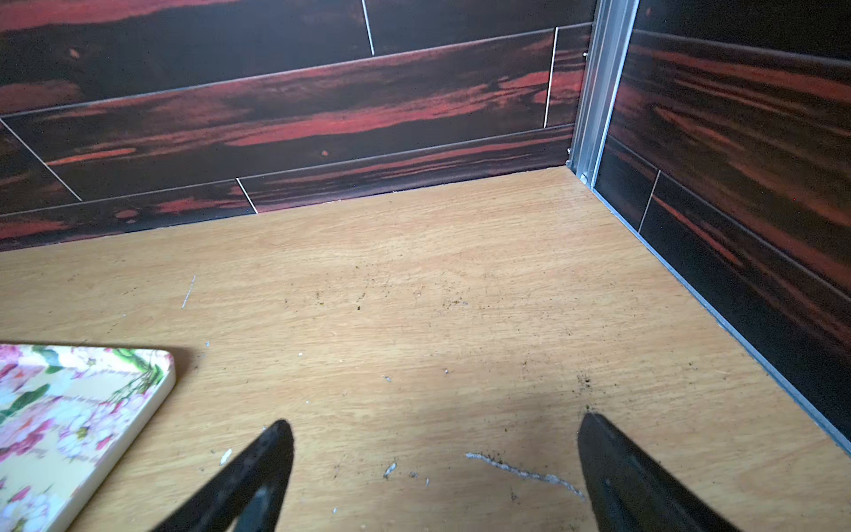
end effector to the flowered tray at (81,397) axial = 10 centimeters
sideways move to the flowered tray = 28 centimeters to the left
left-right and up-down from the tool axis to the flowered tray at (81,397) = 28 centimeters to the left / 10 centimeters down
